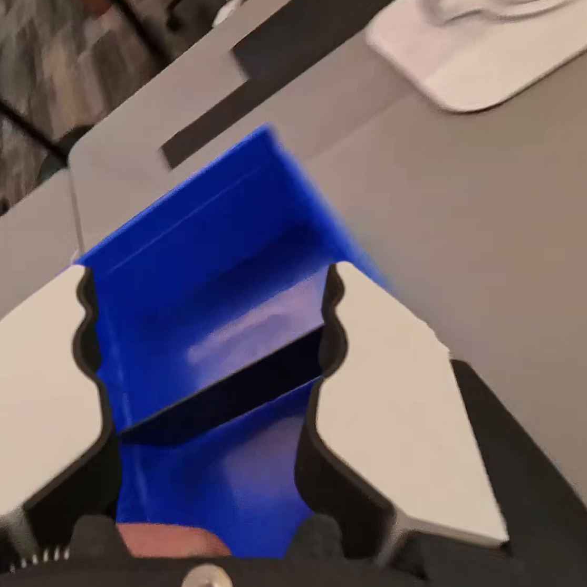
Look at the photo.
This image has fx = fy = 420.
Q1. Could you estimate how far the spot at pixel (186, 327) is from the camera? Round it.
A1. ~0.38 m

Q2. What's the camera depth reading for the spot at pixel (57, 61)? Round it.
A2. ~2.27 m

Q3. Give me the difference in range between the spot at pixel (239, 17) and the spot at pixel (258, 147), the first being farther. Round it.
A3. ~0.23 m

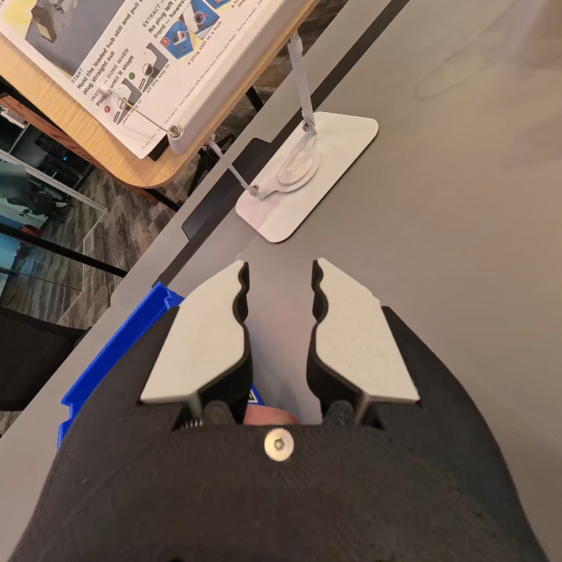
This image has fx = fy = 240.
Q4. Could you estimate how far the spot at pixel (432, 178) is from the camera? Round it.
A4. ~0.26 m

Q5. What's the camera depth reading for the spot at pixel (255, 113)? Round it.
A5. ~2.11 m

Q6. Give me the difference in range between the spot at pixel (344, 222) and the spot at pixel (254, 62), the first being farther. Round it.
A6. ~0.07 m

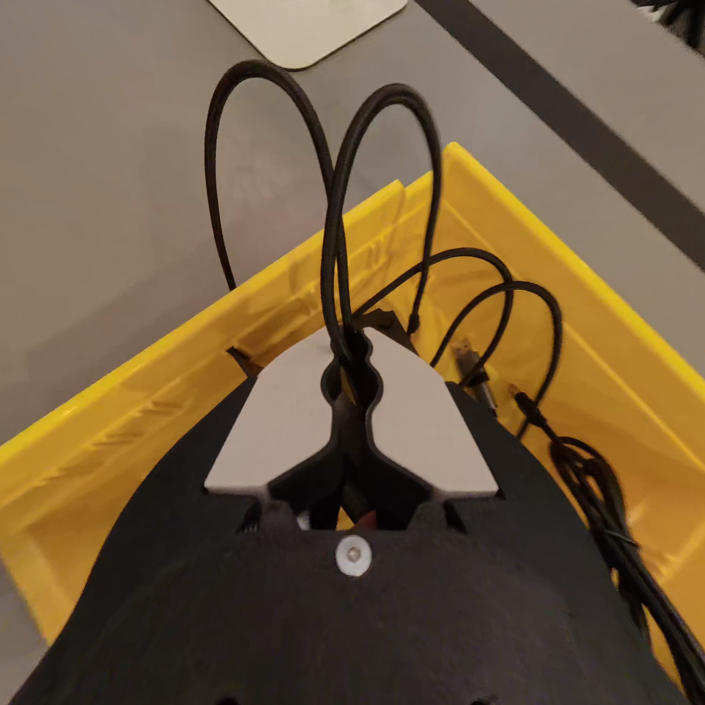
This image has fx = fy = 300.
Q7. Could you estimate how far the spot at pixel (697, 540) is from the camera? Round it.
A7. ~0.13 m

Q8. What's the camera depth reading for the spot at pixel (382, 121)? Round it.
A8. ~0.27 m

